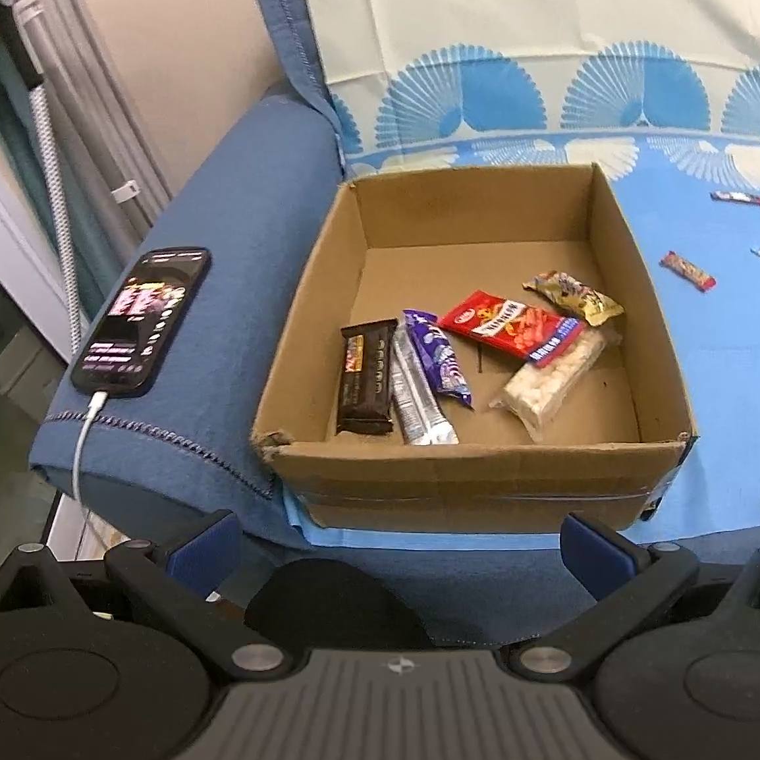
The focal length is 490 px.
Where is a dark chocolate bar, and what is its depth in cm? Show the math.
Position in the image: (367, 378)
Edges: (340, 375), (390, 377)
Size in pixels = sqrt((390 - 340)^2 + (377 - 375)^2) = 50 px
Real size: about 4.5 cm
Distance from the camera = focal length * real size / size in pixels = 490 * 4.5 / 50 = 44.1 cm
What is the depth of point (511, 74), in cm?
61.9
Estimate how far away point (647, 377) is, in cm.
34.2
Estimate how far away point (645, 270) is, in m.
0.338
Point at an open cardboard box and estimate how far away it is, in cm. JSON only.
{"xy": [475, 477], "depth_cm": 29.9}
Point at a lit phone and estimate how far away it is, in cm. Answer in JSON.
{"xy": [143, 319], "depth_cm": 34.7}
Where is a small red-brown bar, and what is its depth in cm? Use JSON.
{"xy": [687, 271], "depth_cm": 49.1}
